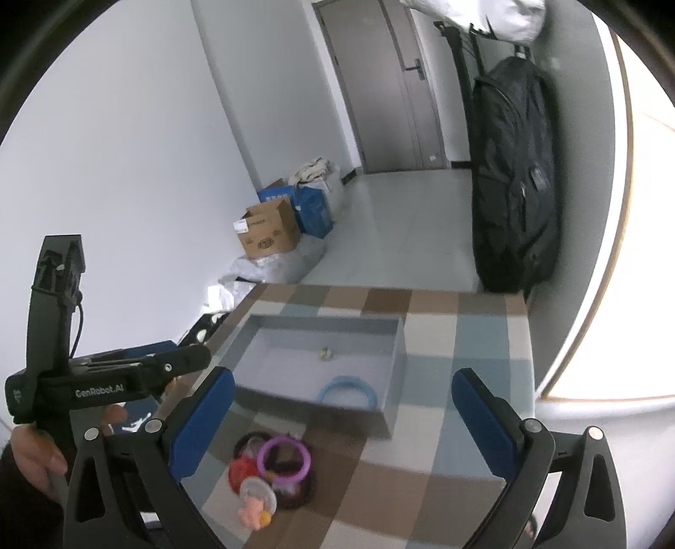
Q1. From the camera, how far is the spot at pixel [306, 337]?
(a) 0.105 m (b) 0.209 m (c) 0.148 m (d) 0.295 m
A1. (d)

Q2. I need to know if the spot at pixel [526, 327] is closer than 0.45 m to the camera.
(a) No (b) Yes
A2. (b)

